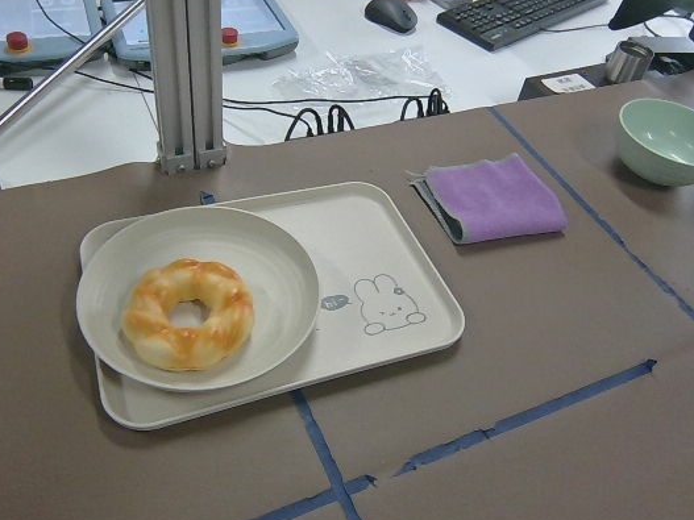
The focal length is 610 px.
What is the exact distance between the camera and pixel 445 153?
735 millimetres

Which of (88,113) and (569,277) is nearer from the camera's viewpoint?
(569,277)

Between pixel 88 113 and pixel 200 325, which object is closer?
pixel 200 325

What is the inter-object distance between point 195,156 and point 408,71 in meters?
0.55

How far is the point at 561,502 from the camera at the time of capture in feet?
1.48

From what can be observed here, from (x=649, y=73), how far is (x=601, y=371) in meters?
0.74

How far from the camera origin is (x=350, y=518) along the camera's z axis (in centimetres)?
42.2

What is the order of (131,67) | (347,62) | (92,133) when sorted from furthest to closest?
(347,62) > (131,67) > (92,133)

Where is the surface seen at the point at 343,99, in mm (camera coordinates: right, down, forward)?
(-6, -254, 972)

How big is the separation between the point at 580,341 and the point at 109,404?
403 mm

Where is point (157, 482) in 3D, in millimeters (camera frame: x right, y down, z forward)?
(-131, 154, 421)

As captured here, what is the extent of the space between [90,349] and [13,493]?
0.392 ft

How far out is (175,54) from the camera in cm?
55.0

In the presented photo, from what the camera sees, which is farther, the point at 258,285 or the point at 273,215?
the point at 273,215

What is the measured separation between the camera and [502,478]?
0.46m

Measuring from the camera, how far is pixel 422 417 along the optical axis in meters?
0.48

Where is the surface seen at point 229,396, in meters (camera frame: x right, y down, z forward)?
(-0.090, 0.105, 0.466)

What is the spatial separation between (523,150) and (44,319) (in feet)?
1.85

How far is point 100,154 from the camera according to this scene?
81.6 centimetres

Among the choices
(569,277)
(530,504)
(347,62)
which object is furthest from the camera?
(347,62)

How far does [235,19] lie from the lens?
1057 millimetres

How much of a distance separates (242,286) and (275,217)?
0.403ft

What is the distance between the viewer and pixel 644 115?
0.77 m
